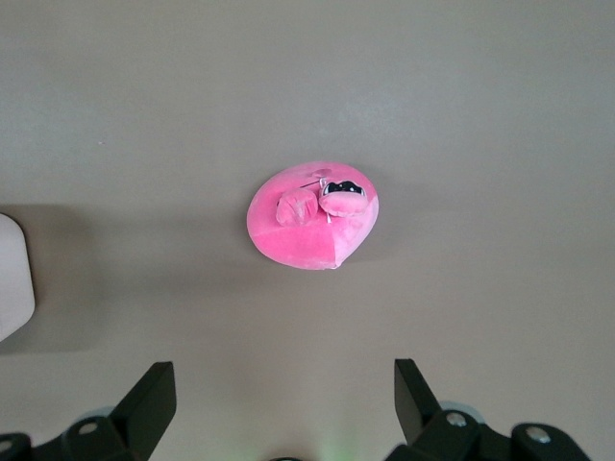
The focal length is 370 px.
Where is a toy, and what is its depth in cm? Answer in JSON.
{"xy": [312, 213], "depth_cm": 45.0}
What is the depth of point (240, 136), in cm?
57.2
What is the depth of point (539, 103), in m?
0.573
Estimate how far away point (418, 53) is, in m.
0.555
